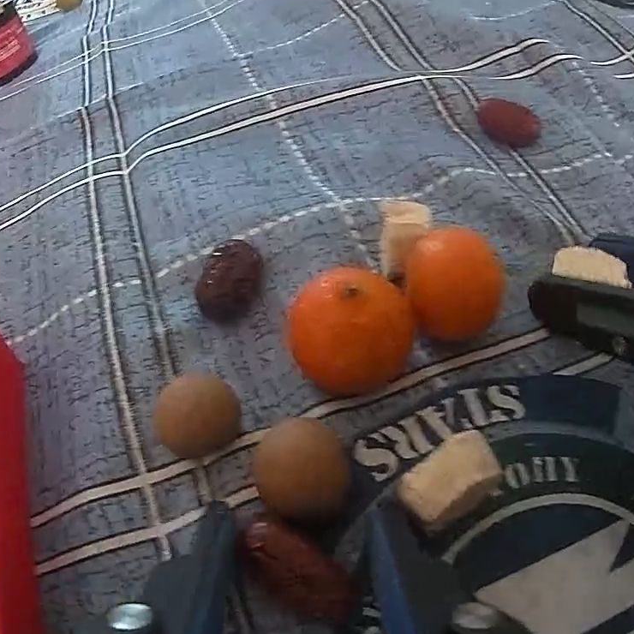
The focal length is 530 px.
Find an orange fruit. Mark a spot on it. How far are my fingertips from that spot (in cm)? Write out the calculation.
Where the fingertips would meet: at (302, 518), depth: about 13.1 cm
Orange fruit: at (348, 328), depth: about 12.5 cm
Forward = object depth - fingertip depth = 12.5 - 13.1 = -0.6 cm
Right of the fingertips: about 1.1 cm
Down from the fingertips: about -4.7 cm
Total distance = sqrt(forward^2 + right^2 + down^2) = sqrt((-0.6)^2 + 1.1^2 + (-4.7)^2) = 4.9 cm
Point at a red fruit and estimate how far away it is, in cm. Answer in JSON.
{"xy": [510, 122], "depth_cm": 18.4}
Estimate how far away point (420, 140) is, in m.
0.194
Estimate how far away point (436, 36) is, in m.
0.227
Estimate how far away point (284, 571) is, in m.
0.112
